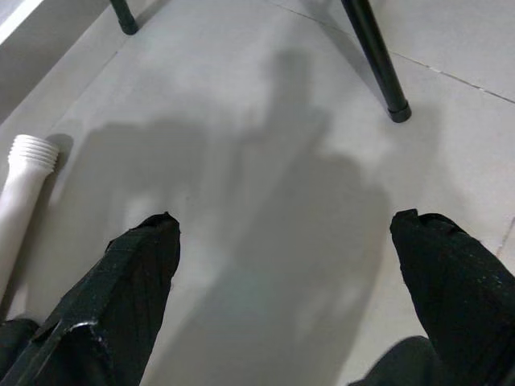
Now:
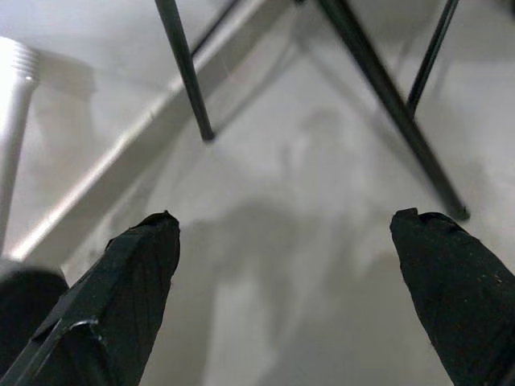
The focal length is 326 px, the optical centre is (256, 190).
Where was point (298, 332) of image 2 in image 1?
[228, 239]
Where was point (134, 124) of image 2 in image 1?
[26, 2]
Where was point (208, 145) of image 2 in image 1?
[129, 39]
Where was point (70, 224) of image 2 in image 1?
out of view
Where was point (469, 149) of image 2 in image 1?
[419, 43]
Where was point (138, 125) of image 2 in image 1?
[31, 4]
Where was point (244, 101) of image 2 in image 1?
out of view
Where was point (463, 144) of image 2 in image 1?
[413, 37]
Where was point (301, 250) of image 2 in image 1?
[233, 154]
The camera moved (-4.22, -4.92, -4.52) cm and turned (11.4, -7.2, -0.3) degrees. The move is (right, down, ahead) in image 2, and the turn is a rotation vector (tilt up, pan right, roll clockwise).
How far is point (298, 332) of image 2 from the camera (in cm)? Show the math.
Same point in image 1: (228, 239)
Lens distortion: small
Without the rotation = (228, 239) rotated by (-11.4, 7.2, 0.3) degrees = (268, 308)
Parallax in x = 268 - 298 = -30 px
Pixels from centre = 268 - 256 = 12 px
Depth = (focal length * move right - pixels from centre * move ahead) / parallax = (326 * (-4.22) - 12 * (-4.52)) / (-30) = (-1375.72 - (-54.24)) / (-30) = -1321.48 / (-30) = 44.0 cm
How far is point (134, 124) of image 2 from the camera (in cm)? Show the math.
Same point in image 1: (26, 2)
Lens distortion: small
Without the rotation = (26, 2) rotated by (-11.4, 7.2, 0.3) degrees = (99, 89)
Parallax in x = 99 - 134 = -35 px
Pixels from centre = 99 - 256 = -157 px
Depth = (focal length * move right - pixels from centre * move ahead) / parallax = (326 * (-4.22) - (-157) * (-4.52)) / (-35) = (-1375.72 - 709.64) / (-35) = -2085.36 / (-35) = 59.6 cm
